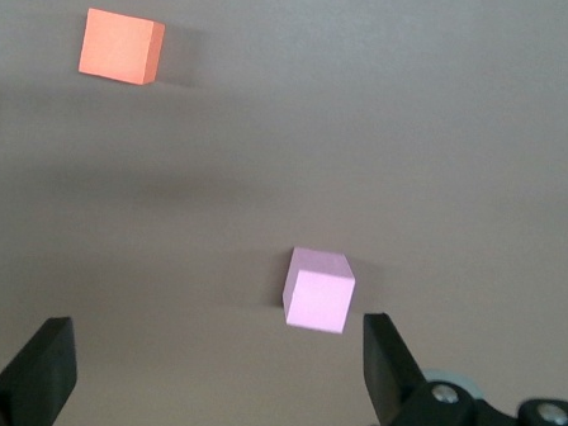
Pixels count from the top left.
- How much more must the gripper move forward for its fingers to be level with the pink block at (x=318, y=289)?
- 12.8 inches
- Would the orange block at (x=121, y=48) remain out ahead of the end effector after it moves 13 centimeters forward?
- yes
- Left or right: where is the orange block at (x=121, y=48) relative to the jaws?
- left
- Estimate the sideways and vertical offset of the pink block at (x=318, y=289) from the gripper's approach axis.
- right by 3.2 inches, down by 5.1 inches
